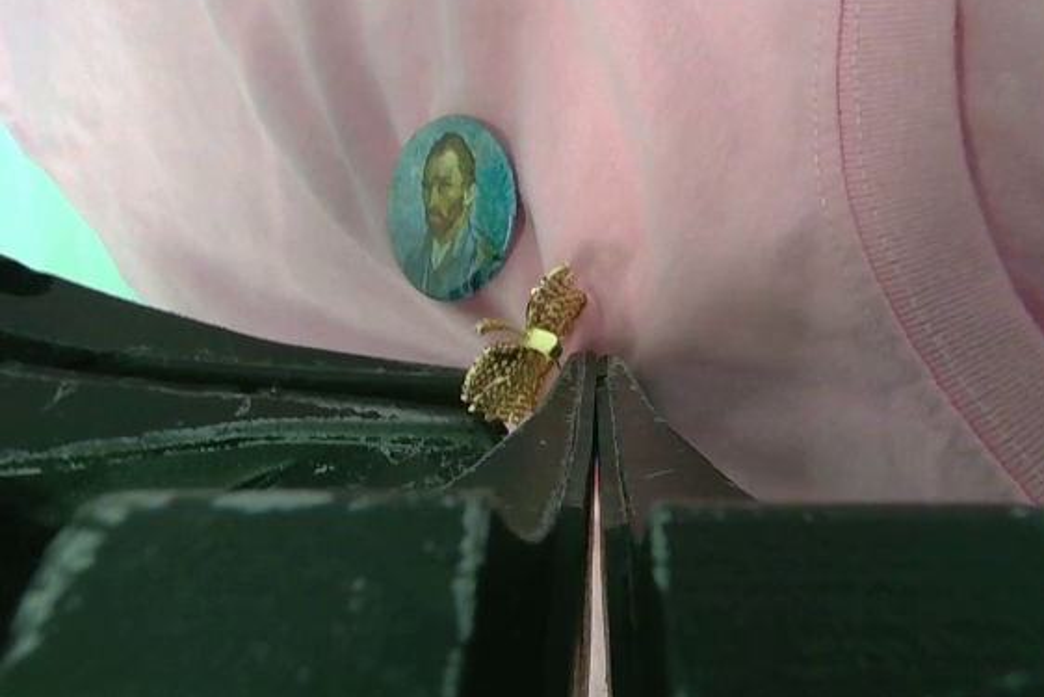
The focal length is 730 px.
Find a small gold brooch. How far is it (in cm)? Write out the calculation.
Position in the image: (506, 380)
Edge pixels: (488, 418), (548, 274)
Apparent size = √((548 - 488)² + (418 - 274)²) = 156 px
True size ≈ 3.3 cm
Distance from the camera = focal length · true size / apparent size = 730 · 3.3 / 156 = 15.4 cm
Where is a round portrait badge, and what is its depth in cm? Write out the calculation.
Position in the image: (452, 199)
Edge pixels: (453, 116), (453, 300)
Apparent size = 300 - 116 = 184 px
True size ≈ 4.4 cm
Distance from the camera = focal length · true size / apparent size = 730 · 4.4 / 184 = 17.5 cm
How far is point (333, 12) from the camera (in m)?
0.21
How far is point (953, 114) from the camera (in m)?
0.10
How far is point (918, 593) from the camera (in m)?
0.03
